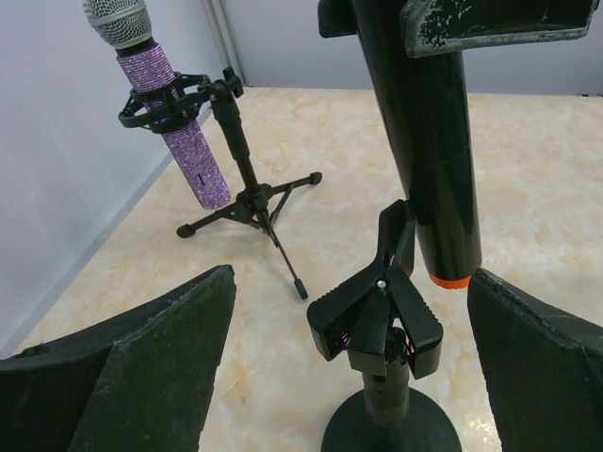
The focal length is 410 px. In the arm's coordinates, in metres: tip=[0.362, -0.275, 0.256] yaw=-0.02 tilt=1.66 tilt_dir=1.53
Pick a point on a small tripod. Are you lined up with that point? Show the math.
Small tripod: at (247, 211)
Spot straight below the gripper: (351, 299)
Offset right in the image ≈ -0.134 m
Offset up in the image ≈ 0.234 m
Image right, in the arm's axes = (cos(yaw), sin(yaw)) = (cos(-0.02), sin(-0.02)) = (1.000, -0.020)
Image up, in the arm's axes = (-sin(yaw), cos(yaw)) = (0.020, 1.000)
Move = offset right × image right + offset up × image up = -0.134 × (1.000, -0.020) + 0.234 × (0.020, 1.000) = (-0.129, 0.237) m
Target = tip + move = (0.362, -0.275) + (-0.129, 0.237) = (0.233, -0.038) m
Length of the move = √((-0.129)² + 0.237²) = 0.270 m
Lined up (within 0.02 m)? 0.270 ≥ 0.02, so no
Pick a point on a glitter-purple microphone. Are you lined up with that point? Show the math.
Glitter-purple microphone: at (119, 21)
Spot straight below the gripper: (351, 299)
Offset right in the image ≈ -0.192 m
Offset up in the image ≈ 0.275 m
Image right, in the arm's axes = (cos(yaw), sin(yaw)) = (cos(-0.02), sin(-0.02)) = (1.000, -0.020)
Image up, in the arm's axes = (-sin(yaw), cos(yaw)) = (0.020, 1.000)
Move = offset right × image right + offset up × image up = -0.192 × (1.000, -0.020) + 0.275 × (0.020, 1.000) = (-0.186, 0.279) m
Target = tip + move = (0.362, -0.275) + (-0.186, 0.279) = (0.176, 0.004) m
Length of the move = √((-0.186)² + 0.279²) = 0.335 m
Lined up (within 0.02 m)? 0.335 ≥ 0.02, so no
